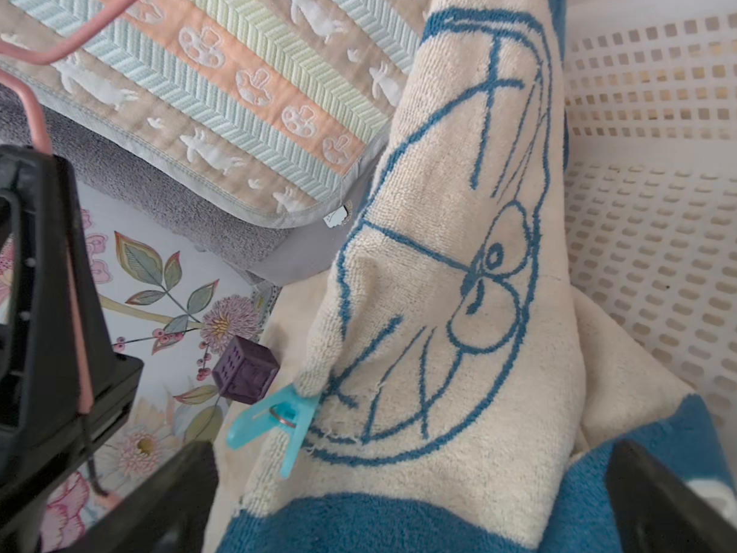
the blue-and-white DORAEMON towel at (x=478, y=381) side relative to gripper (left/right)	right
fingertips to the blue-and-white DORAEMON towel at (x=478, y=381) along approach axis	4.0 in
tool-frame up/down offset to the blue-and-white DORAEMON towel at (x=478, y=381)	down 2.9 in
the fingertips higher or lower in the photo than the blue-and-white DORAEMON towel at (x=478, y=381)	lower
